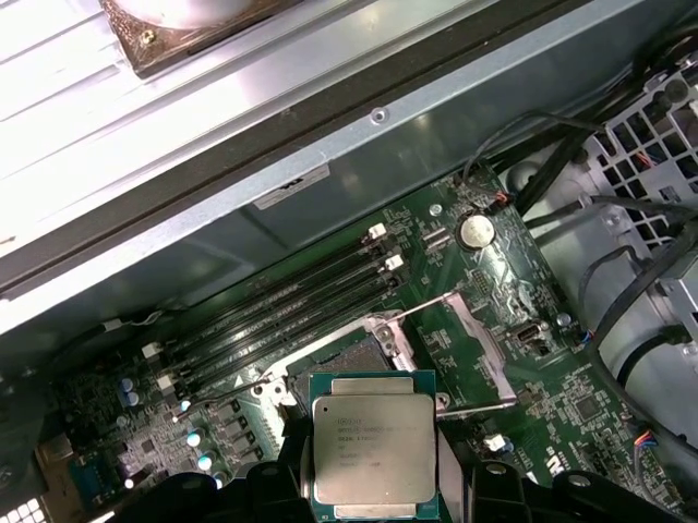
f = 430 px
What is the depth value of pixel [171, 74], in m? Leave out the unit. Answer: 0.30
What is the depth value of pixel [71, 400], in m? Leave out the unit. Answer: 0.26
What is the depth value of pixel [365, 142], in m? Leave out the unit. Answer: 0.12
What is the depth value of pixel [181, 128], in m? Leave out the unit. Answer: 0.29
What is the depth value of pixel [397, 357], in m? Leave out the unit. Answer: 0.25
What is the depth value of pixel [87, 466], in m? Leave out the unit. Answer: 0.25
